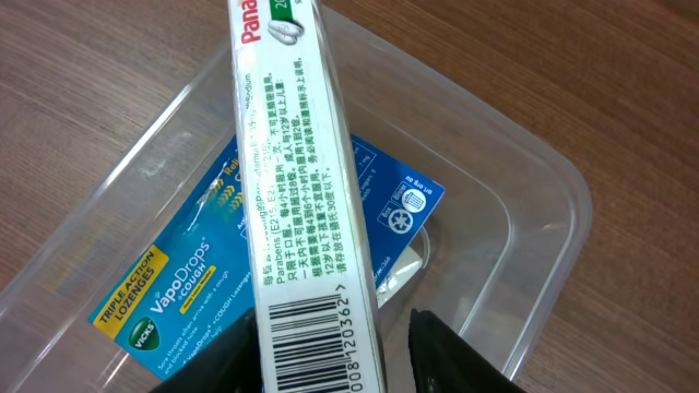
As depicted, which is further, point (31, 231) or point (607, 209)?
point (607, 209)

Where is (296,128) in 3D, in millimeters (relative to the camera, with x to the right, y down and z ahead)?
(-12, -16, 83)

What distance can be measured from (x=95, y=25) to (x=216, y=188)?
181 millimetres

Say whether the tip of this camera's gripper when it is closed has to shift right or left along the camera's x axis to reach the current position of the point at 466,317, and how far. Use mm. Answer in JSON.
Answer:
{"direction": "right", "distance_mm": 69}

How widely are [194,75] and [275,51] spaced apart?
15.6cm

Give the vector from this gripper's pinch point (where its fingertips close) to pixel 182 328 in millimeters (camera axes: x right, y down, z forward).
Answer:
(-55, 10, 25)

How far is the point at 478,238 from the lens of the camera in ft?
0.689

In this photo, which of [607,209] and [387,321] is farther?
[607,209]

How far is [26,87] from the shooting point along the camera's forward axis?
21.3 cm

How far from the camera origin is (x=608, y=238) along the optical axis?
0.215 meters

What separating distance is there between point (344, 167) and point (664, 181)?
0.821 feet

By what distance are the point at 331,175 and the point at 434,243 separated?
14.3cm

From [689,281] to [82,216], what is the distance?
360 millimetres

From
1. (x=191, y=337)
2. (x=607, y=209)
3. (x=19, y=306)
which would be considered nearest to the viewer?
(x=191, y=337)

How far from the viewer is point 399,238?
0.128 m

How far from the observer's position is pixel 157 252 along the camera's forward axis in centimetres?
12.5

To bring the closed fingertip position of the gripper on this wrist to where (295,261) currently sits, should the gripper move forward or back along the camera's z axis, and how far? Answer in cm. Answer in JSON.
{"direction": "back", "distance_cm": 2.0}

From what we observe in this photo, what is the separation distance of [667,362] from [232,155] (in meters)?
0.262

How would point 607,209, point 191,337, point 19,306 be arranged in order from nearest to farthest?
point 191,337, point 19,306, point 607,209

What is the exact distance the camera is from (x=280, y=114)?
0.275 feet

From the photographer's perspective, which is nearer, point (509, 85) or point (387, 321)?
point (387, 321)

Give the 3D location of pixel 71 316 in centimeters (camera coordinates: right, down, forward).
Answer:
(-14.8, 6.5, 18.8)

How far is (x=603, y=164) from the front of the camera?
0.738 feet

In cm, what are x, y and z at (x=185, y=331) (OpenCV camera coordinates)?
(-5.5, 4.6, 12.0)

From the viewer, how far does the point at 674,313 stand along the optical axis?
8.18 inches

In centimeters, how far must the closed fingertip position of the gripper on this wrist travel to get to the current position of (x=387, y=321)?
11.1

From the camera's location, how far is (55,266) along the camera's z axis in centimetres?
19.3
